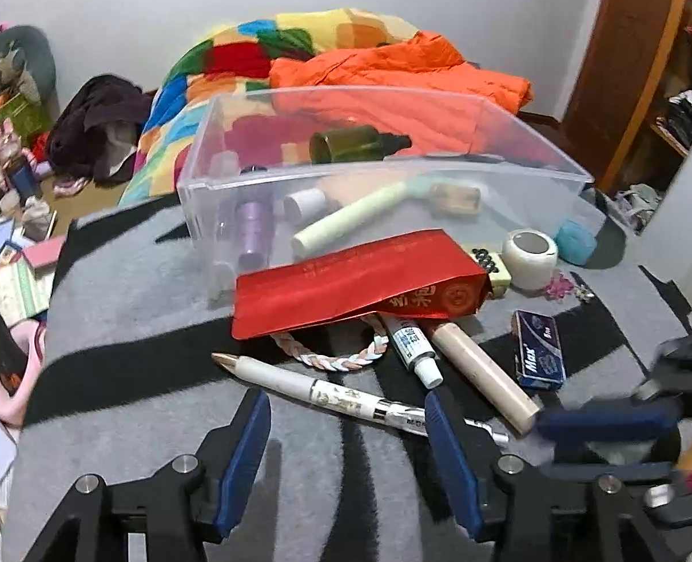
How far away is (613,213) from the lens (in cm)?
30.9

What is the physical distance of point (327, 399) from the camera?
14.7cm

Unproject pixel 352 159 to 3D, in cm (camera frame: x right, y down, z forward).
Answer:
(0.5, -9.9, 27.4)

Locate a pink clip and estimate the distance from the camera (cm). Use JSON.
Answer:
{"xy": [560, 284], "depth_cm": 21.2}

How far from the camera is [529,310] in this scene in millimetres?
200

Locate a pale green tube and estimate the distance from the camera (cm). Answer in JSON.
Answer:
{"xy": [354, 216], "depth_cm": 18.3}

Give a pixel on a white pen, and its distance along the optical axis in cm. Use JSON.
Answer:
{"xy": [349, 395], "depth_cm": 14.6}

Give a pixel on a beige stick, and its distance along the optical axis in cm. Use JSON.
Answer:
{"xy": [486, 375], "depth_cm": 15.3}

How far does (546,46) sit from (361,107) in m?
2.275

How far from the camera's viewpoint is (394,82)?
539 mm

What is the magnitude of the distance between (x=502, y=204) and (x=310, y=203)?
11.7 centimetres

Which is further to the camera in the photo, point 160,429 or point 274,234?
point 274,234

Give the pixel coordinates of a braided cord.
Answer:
(337,363)

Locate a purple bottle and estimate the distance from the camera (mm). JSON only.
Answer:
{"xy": [251, 224], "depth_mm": 170}

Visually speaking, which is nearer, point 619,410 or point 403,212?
point 619,410

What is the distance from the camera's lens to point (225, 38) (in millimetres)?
673

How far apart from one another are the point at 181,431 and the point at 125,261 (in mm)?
135

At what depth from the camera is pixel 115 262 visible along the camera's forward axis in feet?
0.689

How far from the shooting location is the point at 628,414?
86 mm

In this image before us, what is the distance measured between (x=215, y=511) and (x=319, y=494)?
73 mm

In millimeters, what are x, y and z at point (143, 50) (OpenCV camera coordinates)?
(-937, -1099, 1170)

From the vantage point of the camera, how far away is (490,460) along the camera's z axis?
0.074 m

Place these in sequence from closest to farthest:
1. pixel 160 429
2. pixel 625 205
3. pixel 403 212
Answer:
pixel 160 429 < pixel 403 212 < pixel 625 205
